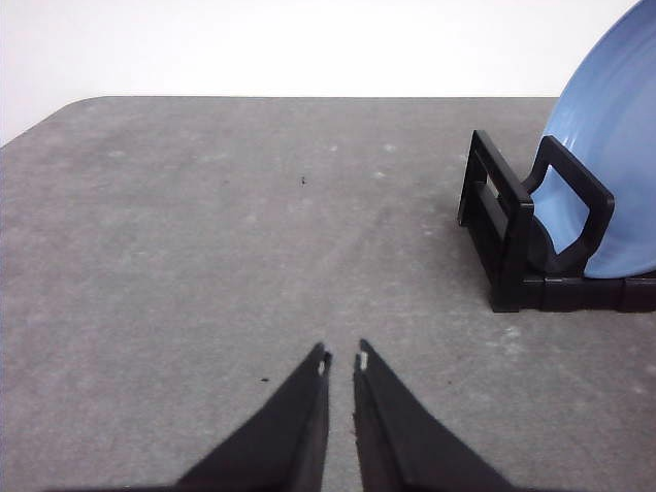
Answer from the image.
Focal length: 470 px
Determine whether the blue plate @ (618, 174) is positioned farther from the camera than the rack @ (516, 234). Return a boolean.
true
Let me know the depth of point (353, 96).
70.9 cm
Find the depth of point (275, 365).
26.9 cm
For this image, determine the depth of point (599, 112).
35.9 cm
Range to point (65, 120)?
63.2 cm
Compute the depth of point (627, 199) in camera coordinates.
30.9 cm
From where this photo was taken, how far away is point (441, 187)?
45.6 cm
